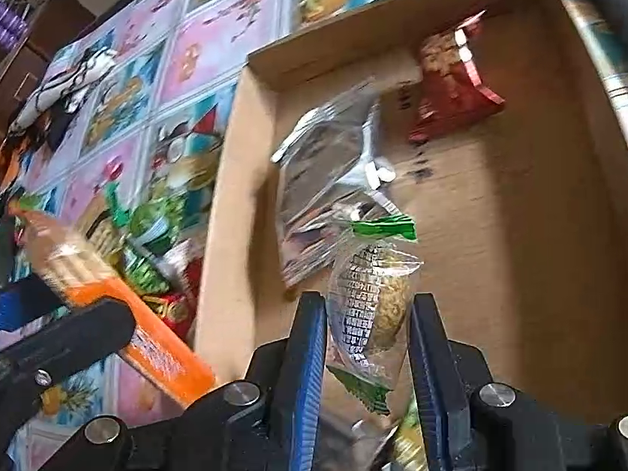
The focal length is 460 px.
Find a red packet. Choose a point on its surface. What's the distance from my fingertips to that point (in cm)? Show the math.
Where the fingertips would meet: at (364, 312), depth ≈ 12.9 cm
Red packet: at (453, 103), depth ≈ 22.7 cm
Forward = object depth - fingertip depth = 22.7 - 12.9 = 9.8 cm
Right of the fingertips ≈ 4.6 cm
Down from the fingertips ≈ -7.8 cm
Distance = √(forward² + right² + down²) = √(9.8² + 4.6² + (-7.8)²) = 13.3 cm
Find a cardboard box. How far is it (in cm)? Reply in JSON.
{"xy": [537, 238], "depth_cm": 19.2}
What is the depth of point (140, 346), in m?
0.142
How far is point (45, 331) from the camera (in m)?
0.113
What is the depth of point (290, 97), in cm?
31.7
